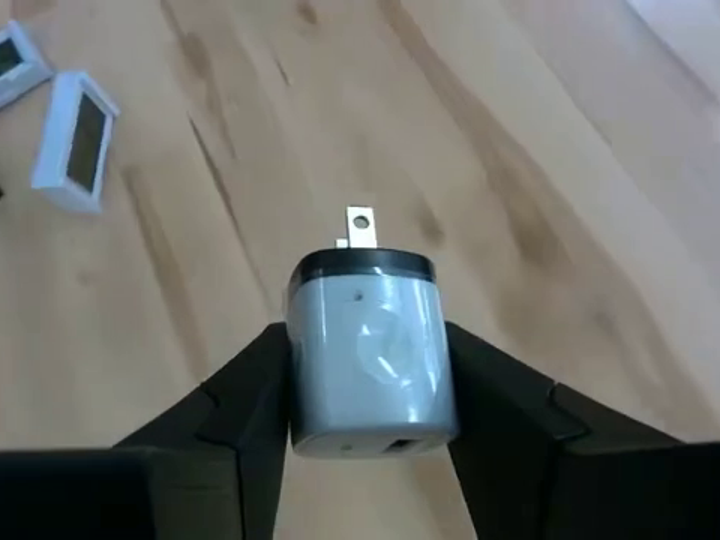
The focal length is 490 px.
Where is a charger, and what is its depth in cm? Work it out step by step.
Position in the image: (374, 402)
Edges: (290, 335), (445, 328)
Size in pixels = √((445 − 290)² + (335 − 328)²) = 155 px
True size ≈ 2.8 cm
Distance = focal length × true size ÷ size in pixels = 490 × 2.8 ÷ 155 = 8.9 cm
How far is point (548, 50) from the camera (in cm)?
24.6
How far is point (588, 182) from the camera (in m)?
0.22
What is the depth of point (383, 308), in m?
0.09
